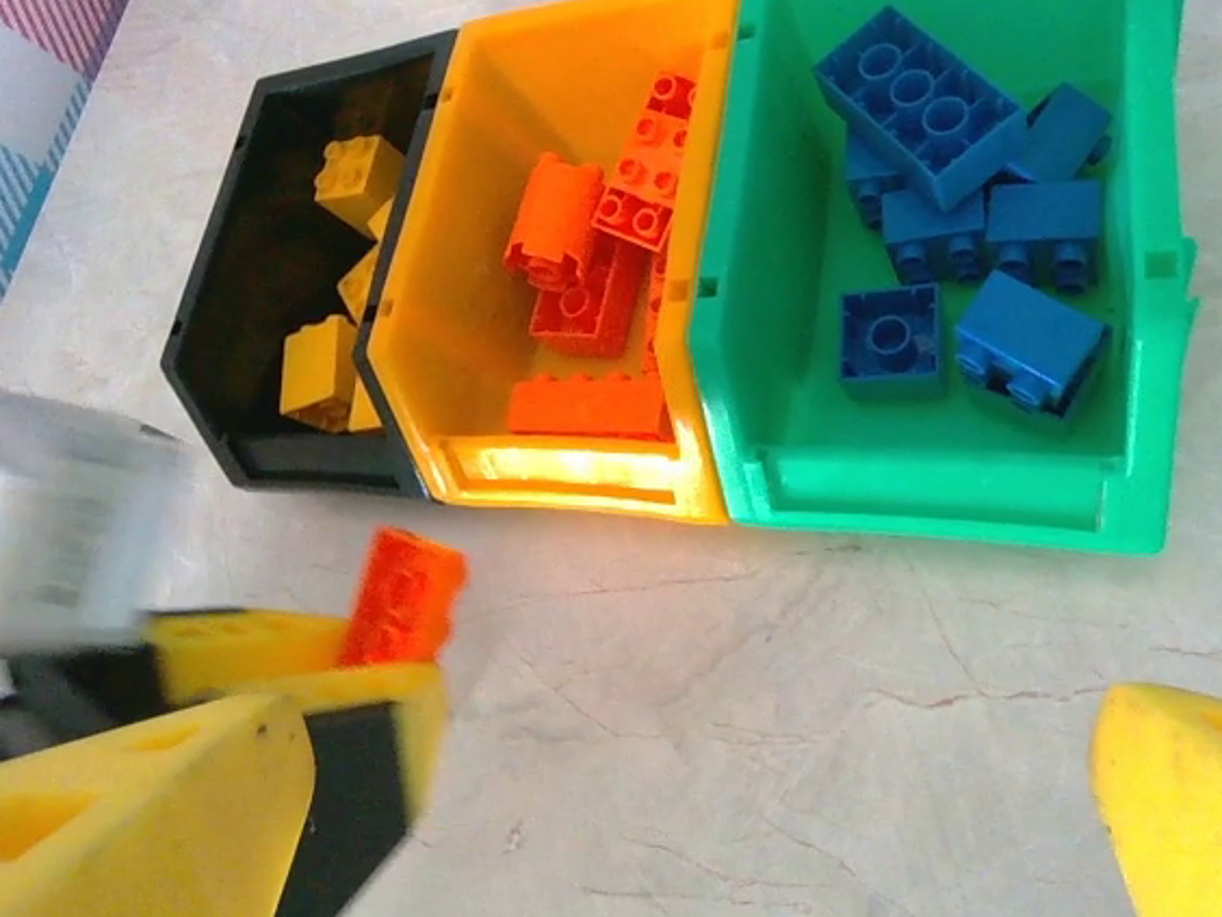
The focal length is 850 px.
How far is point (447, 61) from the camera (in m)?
0.33
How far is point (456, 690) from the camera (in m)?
0.33
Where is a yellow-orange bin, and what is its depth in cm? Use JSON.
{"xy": [555, 74], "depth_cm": 33.3}
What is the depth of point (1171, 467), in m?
0.20
